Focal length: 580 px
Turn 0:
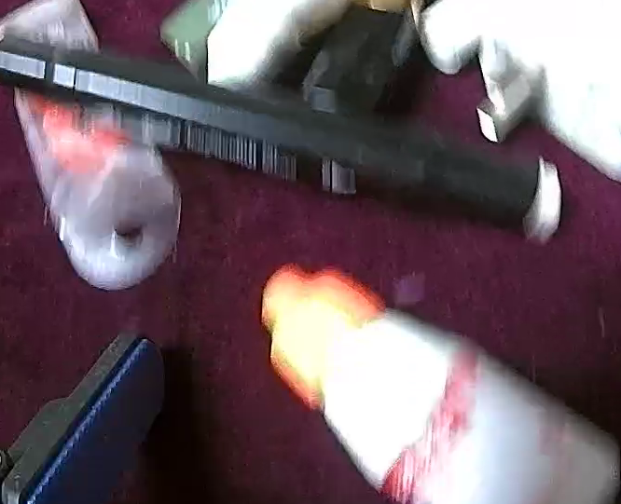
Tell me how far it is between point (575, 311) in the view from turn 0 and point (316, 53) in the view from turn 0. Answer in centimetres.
8.4

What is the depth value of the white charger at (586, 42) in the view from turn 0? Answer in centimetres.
10.8

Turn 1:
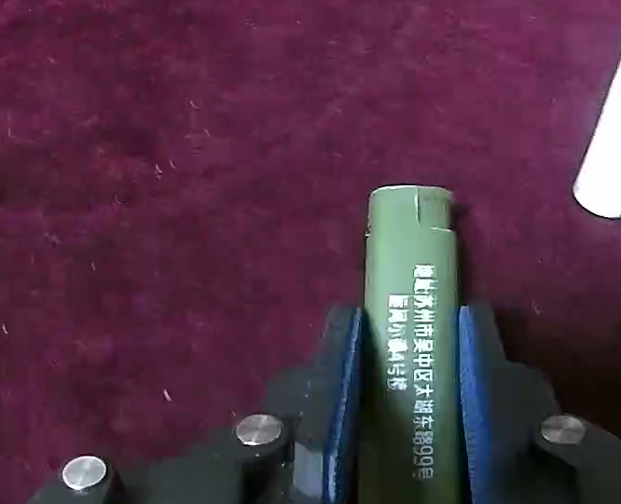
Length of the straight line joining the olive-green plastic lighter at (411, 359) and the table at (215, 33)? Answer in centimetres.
12.4

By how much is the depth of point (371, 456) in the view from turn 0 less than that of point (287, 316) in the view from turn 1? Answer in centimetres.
4.6

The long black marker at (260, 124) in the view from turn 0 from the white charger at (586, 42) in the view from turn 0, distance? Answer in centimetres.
7.3

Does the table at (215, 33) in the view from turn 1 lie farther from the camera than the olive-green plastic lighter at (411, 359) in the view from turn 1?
yes

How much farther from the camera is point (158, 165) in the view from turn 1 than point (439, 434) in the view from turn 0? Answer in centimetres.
7.4

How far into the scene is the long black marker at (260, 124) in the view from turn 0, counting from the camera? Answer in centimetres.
11.5

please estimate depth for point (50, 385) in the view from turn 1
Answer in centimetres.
13.3

